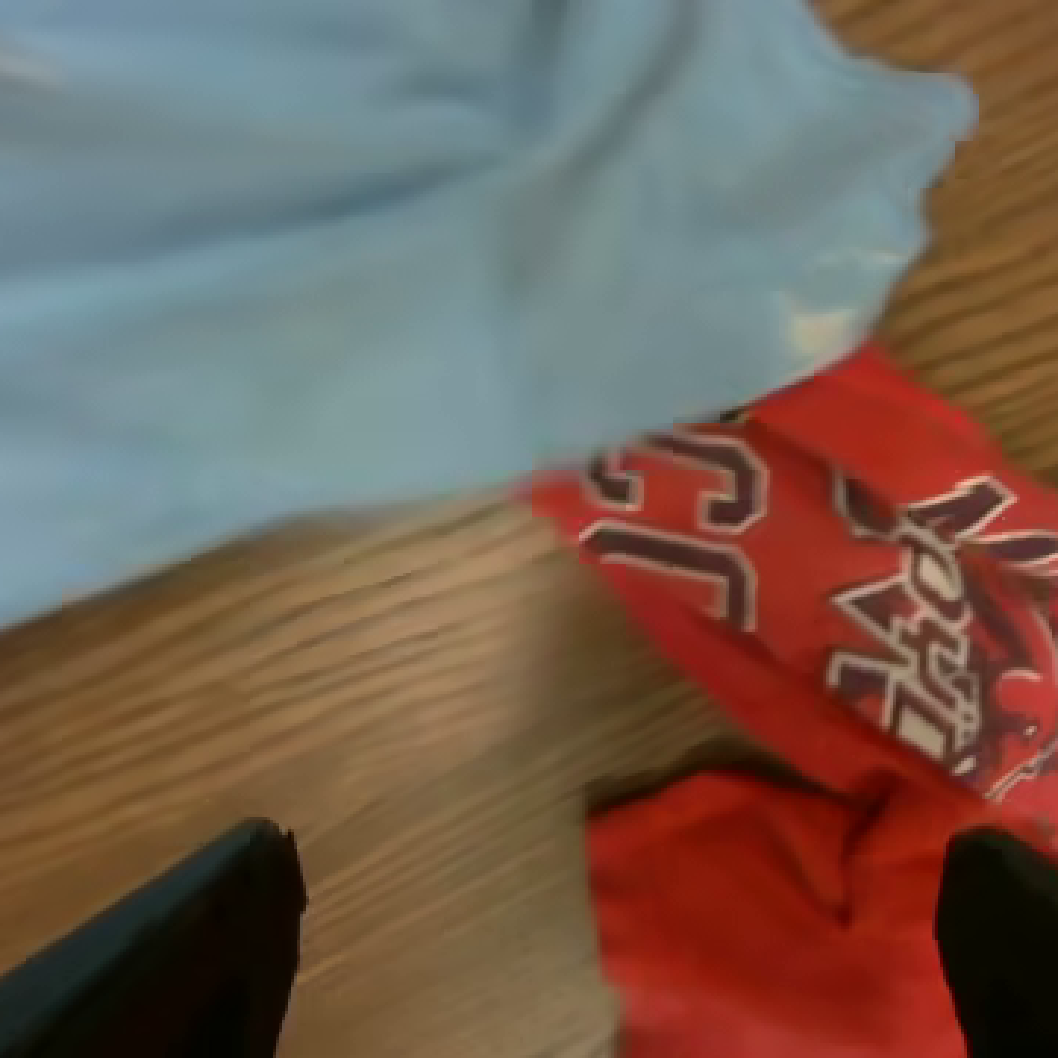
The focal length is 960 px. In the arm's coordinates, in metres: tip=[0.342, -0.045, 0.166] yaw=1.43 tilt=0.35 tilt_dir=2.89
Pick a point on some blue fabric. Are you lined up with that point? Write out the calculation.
Blue fabric: pixel (368, 248)
Where the gripper would land: (594, 600)
Offset right in the image ≈ -0.063 m
Offset up in the image ≈ 0.097 m
Image right, in the arm's axes = (cos(yaw), sin(yaw)) = (cos(1.43), sin(1.43)) = (0.140, 0.990)
Image up, in the arm's axes = (-sin(yaw), cos(yaw)) = (-0.990, 0.140)
Move = offset right × image right + offset up × image up = -0.063 × (0.140, 0.990) + 0.097 × (-0.990, 0.140) = (-0.105, -0.049) m
New position = tip + move = (0.342, -0.045) + (-0.105, -0.049) = (0.237, -0.094) m
Length of the move = √((-0.105)² + (-0.049)²) = 0.116 m
Lined up (within 0.02 m)? 0.116 ≥ 0.02, so no
